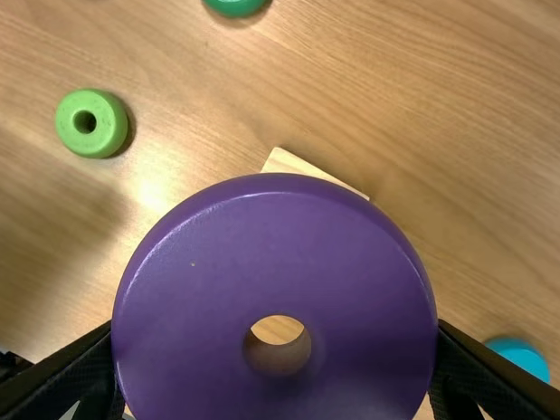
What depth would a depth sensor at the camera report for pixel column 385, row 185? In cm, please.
Somewhere near 28.7cm.

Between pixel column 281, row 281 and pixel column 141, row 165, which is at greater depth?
Pixel column 141, row 165 sits farther back.

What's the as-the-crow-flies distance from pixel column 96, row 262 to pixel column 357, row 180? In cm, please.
The distance is about 22.9cm.

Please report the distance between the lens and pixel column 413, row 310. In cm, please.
7.8cm, roughly.

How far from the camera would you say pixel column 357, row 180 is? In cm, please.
Close to 28.7cm.

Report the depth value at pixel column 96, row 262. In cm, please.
Approximately 29.5cm.

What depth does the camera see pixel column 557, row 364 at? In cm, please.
Approximately 30.4cm.

